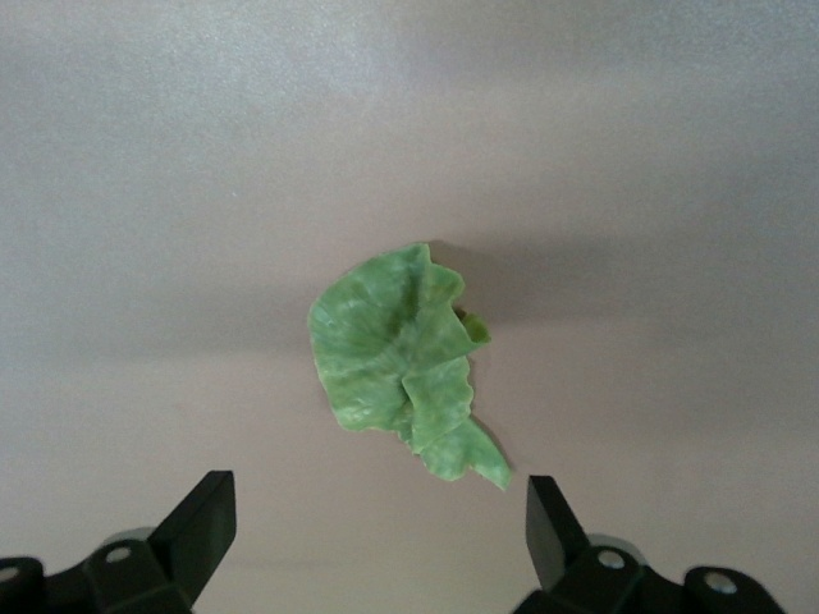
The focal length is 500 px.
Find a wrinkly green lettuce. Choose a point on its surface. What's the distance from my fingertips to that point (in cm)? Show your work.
Where the fingertips would meet: pixel (382, 500), depth ≈ 16.4 cm
Wrinkly green lettuce: pixel (390, 339), depth ≈ 24.3 cm
Forward = object depth − fingertip depth = 24.3 − 16.4 = 7.9 cm
Right of the fingertips ≈ -0.1 cm
Down from the fingertips ≈ -4.9 cm
Distance = √(forward² + right² + down²) = √(7.9² + (-0.1)² + (-4.9)²) = 9.3 cm
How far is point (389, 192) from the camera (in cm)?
21.2
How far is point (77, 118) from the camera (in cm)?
20.7
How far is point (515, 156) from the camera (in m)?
0.201
